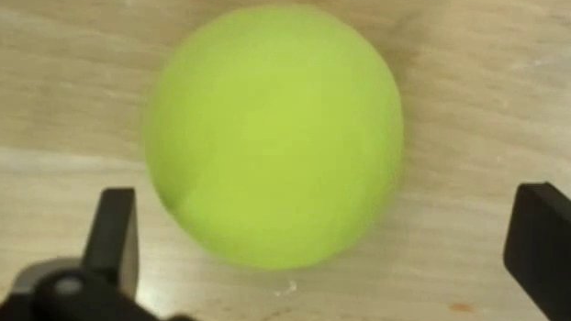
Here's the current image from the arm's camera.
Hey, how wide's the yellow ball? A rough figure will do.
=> 2 in
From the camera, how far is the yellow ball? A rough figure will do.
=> 5 in
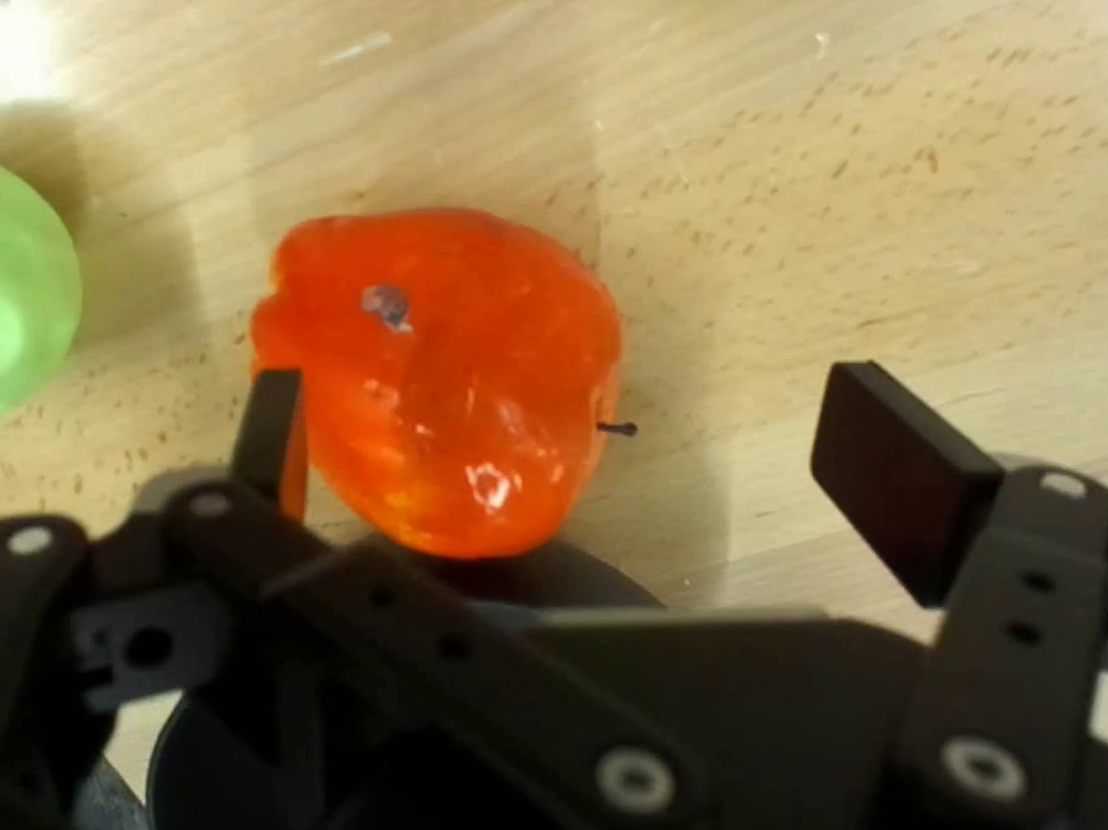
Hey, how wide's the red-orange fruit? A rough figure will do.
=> 3 in
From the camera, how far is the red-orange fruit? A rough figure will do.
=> 7 in
